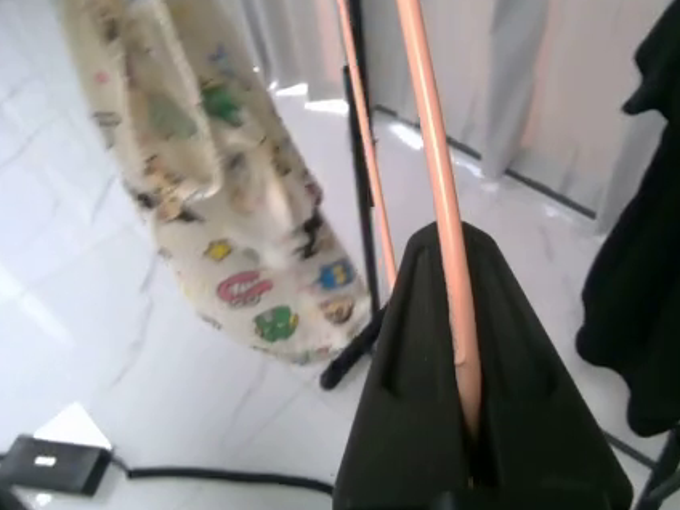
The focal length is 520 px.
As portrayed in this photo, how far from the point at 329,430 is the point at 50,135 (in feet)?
5.040

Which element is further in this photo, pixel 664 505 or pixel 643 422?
pixel 664 505

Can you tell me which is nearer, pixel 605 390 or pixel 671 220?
pixel 671 220

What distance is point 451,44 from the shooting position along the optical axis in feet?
4.992

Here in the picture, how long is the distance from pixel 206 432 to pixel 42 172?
1163mm

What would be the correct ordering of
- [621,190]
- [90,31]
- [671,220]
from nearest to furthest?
[90,31] < [671,220] < [621,190]

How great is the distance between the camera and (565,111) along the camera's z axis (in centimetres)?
138.6

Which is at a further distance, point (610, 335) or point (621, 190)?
point (621, 190)

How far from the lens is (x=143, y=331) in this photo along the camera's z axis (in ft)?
4.684

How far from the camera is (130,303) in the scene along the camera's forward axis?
1490 millimetres

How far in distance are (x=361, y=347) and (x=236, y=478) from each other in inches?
15.82

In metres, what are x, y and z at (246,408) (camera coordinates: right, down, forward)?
(-0.218, 0.363, 1.260)

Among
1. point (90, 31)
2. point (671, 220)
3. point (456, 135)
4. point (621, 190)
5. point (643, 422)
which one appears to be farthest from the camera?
point (456, 135)

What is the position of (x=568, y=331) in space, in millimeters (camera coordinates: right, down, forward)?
(593, 198, 1281)

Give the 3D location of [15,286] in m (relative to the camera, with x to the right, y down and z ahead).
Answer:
(-0.902, 0.088, 1.560)

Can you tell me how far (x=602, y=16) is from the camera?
116.2 centimetres

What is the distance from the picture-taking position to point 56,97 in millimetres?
2147

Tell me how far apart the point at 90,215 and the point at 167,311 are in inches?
19.37

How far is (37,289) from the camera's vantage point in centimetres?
154.6

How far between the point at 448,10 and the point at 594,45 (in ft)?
1.437

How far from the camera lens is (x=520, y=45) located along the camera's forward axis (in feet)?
4.402

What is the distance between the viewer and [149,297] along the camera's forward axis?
1.501 metres

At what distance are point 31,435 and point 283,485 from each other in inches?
23.48
